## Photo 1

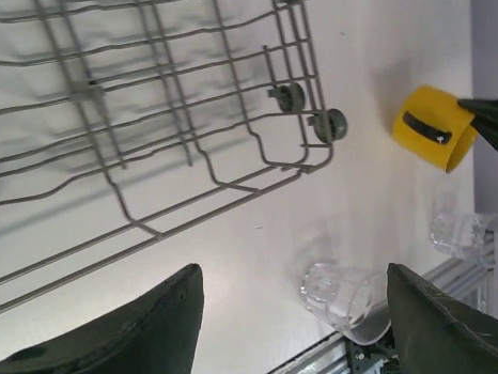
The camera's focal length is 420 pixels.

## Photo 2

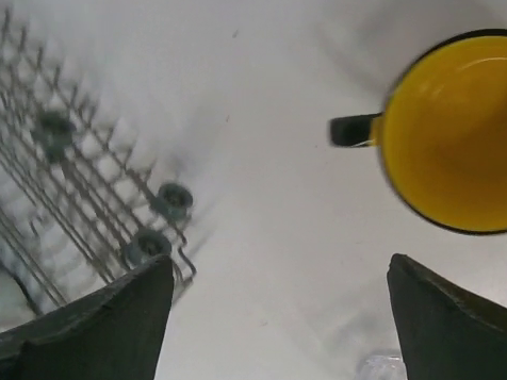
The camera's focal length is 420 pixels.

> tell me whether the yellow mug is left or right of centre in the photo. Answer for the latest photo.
Right
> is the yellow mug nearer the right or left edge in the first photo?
Right
